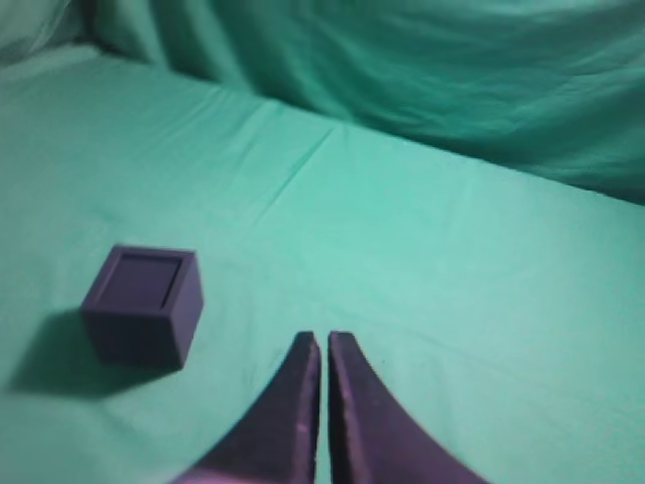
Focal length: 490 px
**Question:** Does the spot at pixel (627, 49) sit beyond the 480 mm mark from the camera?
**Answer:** Yes

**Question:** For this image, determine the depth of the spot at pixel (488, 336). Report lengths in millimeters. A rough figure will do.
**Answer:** 519

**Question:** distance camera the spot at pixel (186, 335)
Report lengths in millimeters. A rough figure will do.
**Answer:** 473

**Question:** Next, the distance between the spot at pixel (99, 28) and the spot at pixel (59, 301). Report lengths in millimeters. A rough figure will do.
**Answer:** 695

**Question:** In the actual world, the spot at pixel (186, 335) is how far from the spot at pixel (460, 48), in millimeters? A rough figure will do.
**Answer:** 549

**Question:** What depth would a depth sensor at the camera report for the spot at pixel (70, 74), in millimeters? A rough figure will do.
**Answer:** 937

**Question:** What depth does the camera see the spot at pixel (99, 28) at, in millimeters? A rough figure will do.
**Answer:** 1002

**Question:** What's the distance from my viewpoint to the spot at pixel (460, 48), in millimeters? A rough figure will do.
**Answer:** 725

